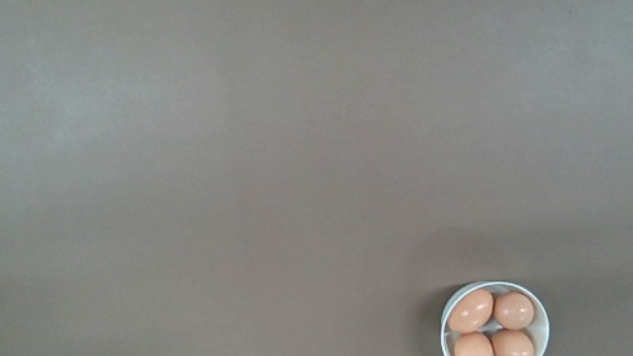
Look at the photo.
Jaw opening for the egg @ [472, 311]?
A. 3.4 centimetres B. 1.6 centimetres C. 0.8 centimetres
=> A. 3.4 centimetres
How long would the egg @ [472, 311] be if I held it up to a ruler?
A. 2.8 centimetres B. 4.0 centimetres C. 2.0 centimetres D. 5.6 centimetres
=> D. 5.6 centimetres
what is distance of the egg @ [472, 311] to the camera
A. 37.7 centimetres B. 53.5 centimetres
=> B. 53.5 centimetres
